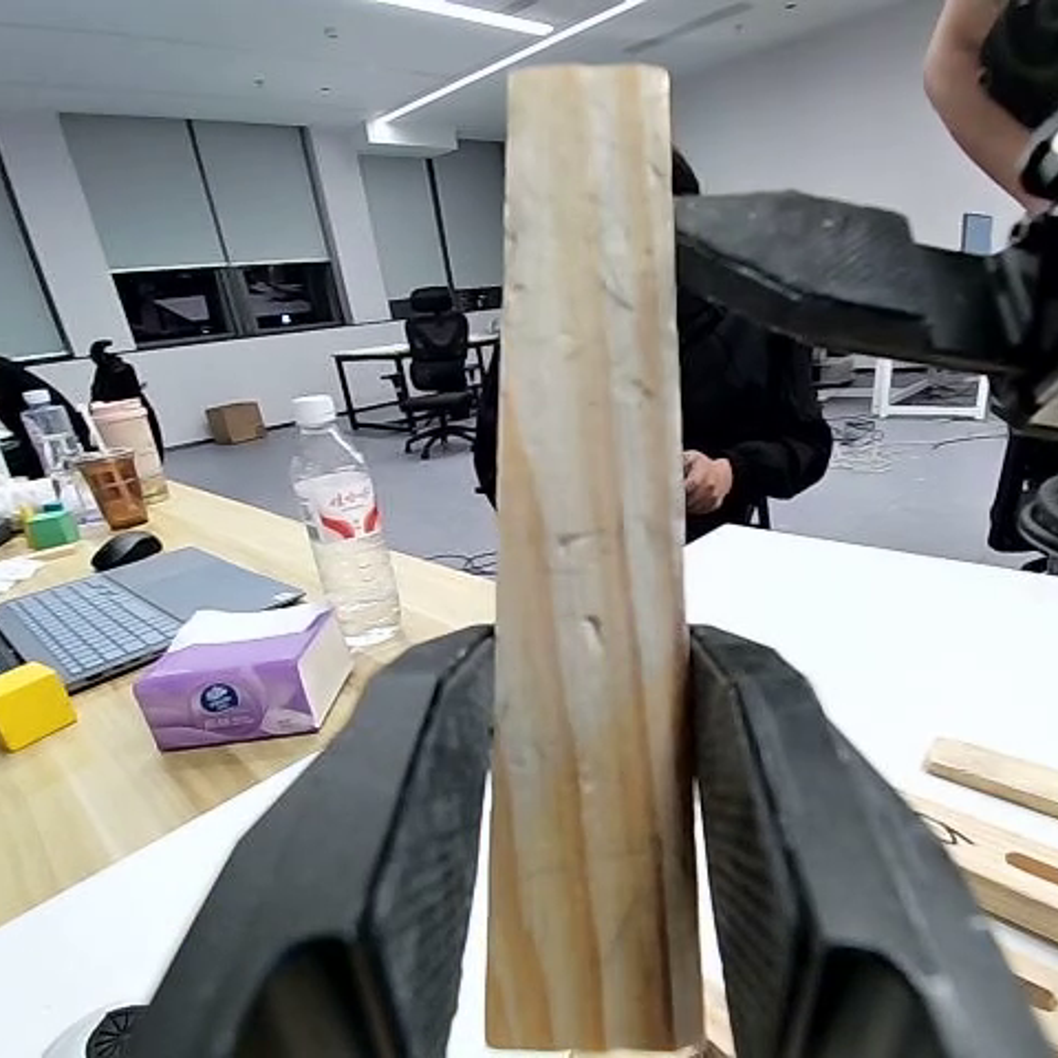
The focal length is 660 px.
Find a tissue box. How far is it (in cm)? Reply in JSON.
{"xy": [241, 677], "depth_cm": 47.2}
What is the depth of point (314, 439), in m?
0.55
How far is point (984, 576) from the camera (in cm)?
58.4
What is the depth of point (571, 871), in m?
0.09
